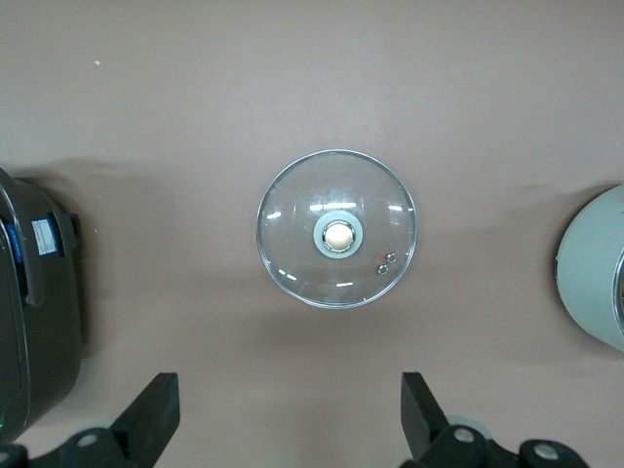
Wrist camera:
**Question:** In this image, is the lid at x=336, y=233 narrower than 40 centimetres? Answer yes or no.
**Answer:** Yes

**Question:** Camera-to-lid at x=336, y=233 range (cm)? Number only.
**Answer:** 51.9

